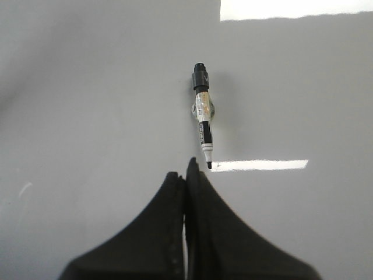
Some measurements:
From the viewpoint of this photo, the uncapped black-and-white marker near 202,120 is 35 cm away.
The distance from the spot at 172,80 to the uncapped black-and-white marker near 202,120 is 8 cm.
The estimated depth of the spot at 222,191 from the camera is 35 cm.
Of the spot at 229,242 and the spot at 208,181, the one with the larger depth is the spot at 208,181.
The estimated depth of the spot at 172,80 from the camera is 39 cm.
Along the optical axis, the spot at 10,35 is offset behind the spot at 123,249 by 34 cm.
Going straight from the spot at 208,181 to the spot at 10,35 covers 42 cm.
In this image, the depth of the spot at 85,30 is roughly 41 cm.
